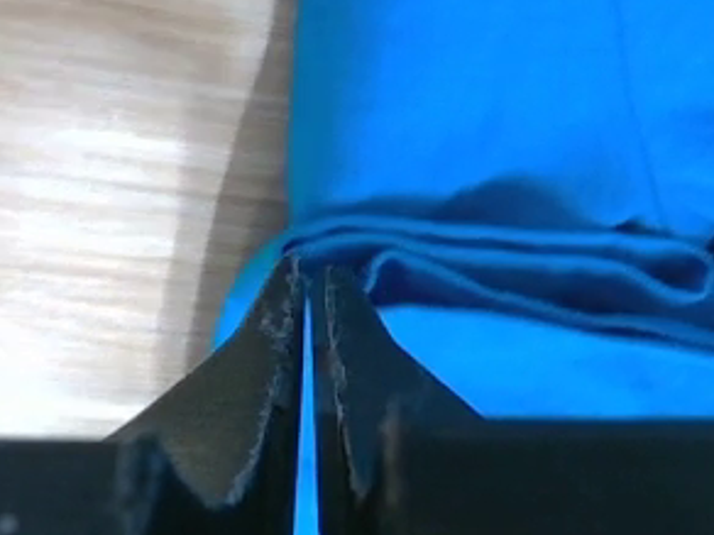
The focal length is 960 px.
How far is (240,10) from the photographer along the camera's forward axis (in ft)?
0.53

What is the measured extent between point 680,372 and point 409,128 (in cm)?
7.9

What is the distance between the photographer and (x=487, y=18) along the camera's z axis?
154mm

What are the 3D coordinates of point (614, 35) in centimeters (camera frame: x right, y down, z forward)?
(4.4, -4.0, 16.1)

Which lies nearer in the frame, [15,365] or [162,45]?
[162,45]

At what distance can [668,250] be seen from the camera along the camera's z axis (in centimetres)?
18.8

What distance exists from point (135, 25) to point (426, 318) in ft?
0.24

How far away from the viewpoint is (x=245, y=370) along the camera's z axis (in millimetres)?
101

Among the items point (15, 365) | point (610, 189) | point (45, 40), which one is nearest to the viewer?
point (45, 40)

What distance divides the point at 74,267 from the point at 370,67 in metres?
0.07

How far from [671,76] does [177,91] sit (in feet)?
0.29

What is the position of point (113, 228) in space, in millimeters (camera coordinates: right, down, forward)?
(-46, -8, 182)

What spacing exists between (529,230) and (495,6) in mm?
43

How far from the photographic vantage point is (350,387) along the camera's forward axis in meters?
0.10

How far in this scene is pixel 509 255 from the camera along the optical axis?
177 mm

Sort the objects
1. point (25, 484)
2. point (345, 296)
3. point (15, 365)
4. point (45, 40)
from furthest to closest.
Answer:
point (15, 365), point (45, 40), point (345, 296), point (25, 484)

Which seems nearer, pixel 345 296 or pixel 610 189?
pixel 345 296

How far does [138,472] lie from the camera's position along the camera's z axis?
3.8cm

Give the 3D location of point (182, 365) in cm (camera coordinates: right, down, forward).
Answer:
(-3.8, 2.1, 20.9)

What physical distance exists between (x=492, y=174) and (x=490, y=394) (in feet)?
0.15

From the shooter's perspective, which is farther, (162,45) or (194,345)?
(194,345)

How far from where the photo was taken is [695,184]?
18.0cm

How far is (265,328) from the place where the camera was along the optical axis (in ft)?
0.38
